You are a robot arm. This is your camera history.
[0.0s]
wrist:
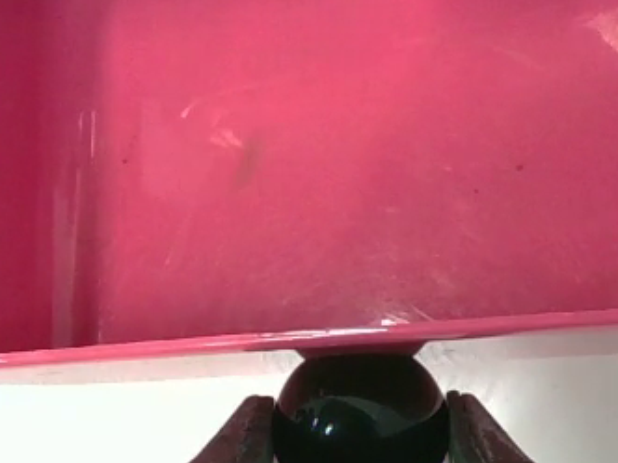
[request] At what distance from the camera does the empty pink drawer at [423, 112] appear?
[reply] roughly 166mm
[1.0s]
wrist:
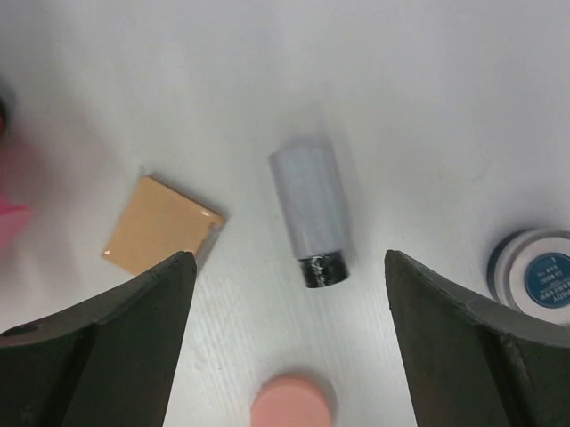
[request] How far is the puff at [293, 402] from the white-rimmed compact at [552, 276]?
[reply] roughly 184mm
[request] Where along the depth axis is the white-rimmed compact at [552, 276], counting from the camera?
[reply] roughly 232mm
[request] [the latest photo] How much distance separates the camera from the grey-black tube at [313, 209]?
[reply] roughly 241mm
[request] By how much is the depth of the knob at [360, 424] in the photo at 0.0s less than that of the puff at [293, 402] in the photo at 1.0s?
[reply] 132mm
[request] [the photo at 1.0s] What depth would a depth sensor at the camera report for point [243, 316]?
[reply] roughly 275mm
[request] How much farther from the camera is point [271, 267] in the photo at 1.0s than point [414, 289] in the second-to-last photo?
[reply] 114mm
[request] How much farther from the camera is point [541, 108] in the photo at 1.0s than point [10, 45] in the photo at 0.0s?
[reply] 68mm
